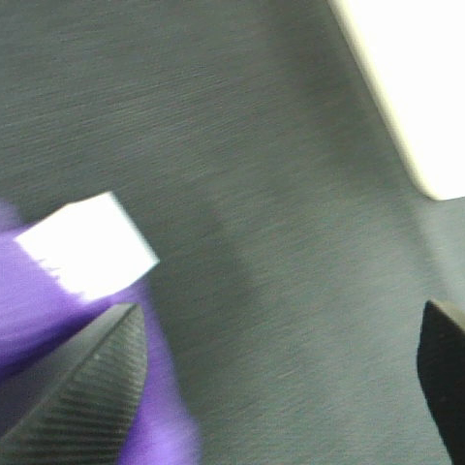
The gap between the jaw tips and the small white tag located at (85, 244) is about 6.3 centimetres.
